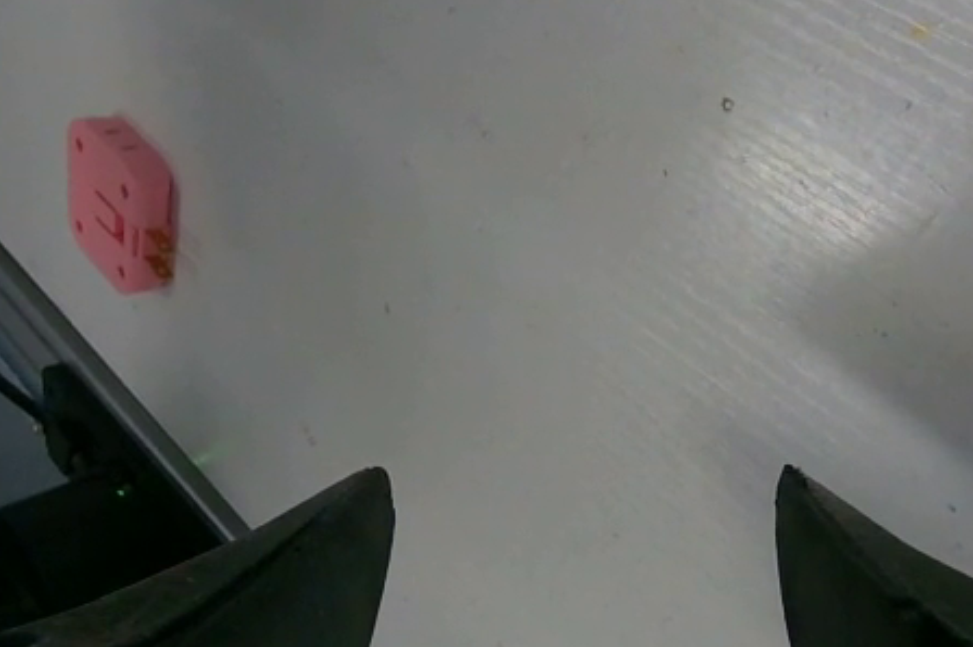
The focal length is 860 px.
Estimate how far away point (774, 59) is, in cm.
17.8
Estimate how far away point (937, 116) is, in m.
0.162
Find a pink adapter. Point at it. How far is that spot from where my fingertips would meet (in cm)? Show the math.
Where the fingertips would meet: pixel (579, 488), depth ≈ 14.9 cm
Pink adapter: pixel (118, 174), depth ≈ 33.9 cm
Forward = object depth − fingertip depth = 33.9 − 14.9 = 19.0 cm
Right of the fingertips ≈ -19.1 cm
Down from the fingertips ≈ -10.1 cm
Total distance = √(forward² + right² + down²) = √(19.0² + (-19.1)² + (-10.1)²) = 28.8 cm
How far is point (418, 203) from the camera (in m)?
0.258
